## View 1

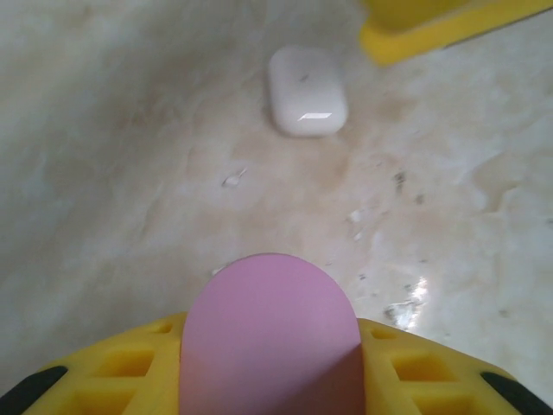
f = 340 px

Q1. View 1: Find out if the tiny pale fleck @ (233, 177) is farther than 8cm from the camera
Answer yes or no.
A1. Yes

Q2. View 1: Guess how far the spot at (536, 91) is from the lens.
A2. That's 24.9cm.

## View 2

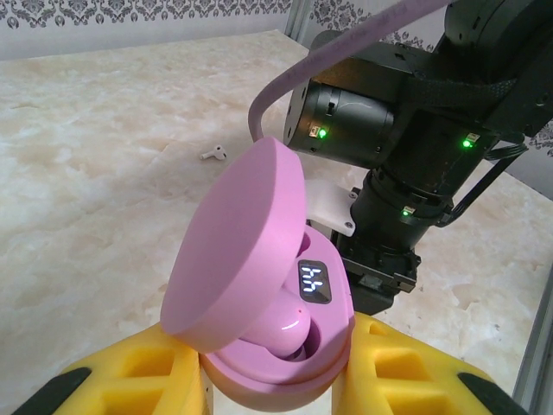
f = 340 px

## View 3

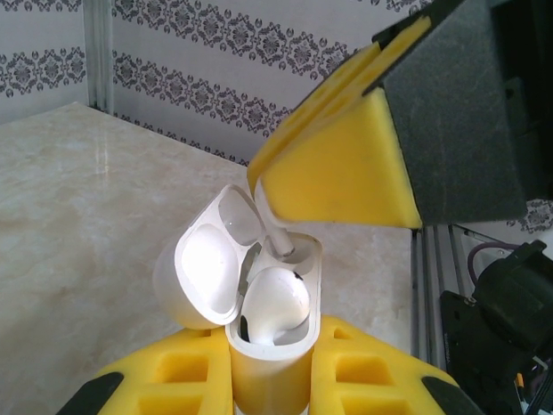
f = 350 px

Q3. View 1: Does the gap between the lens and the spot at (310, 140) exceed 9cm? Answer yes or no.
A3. Yes

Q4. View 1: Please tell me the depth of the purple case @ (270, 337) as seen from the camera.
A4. Somewhere near 7.0cm.

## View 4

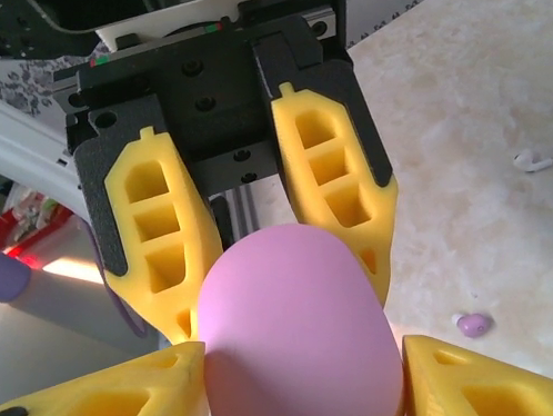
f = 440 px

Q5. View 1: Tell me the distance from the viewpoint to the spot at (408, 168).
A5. It's roughly 21.1cm from the lens.

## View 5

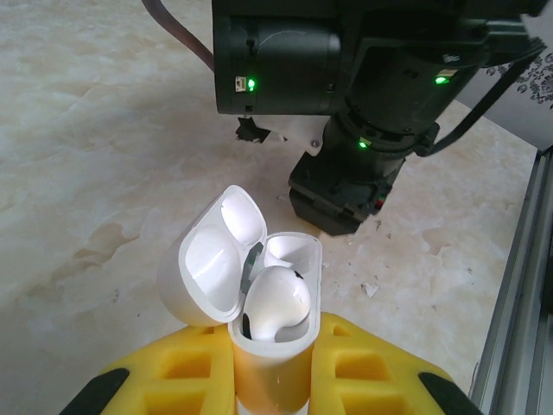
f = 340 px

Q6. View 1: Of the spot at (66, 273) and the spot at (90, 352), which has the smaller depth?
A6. Looks like the spot at (90, 352).

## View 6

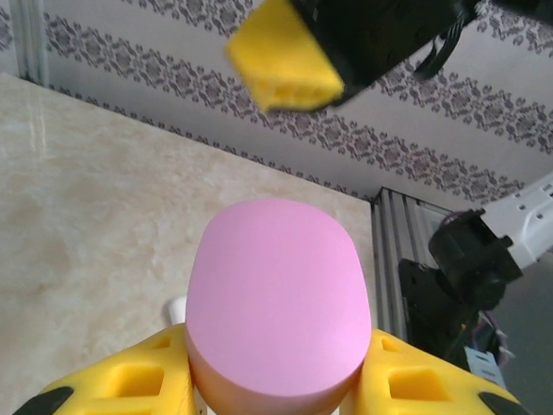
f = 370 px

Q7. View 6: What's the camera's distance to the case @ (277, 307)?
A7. I'd say 7.5cm.

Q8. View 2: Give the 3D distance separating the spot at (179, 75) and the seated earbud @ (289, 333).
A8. Around 56.3cm, point to point.

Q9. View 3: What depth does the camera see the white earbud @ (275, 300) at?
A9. Approximately 7.5cm.

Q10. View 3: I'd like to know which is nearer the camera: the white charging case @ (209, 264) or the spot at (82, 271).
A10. The white charging case @ (209, 264) is in front.

